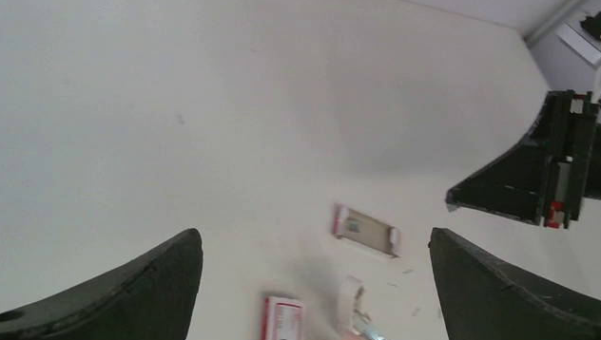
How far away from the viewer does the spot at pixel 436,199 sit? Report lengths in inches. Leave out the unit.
21.1
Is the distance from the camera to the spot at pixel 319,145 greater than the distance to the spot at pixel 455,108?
no
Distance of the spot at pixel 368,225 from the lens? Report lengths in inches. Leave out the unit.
18.5
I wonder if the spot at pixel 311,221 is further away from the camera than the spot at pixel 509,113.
no
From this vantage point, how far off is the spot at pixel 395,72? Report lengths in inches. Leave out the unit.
24.9
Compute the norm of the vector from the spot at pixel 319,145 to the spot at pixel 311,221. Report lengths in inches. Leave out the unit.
4.1
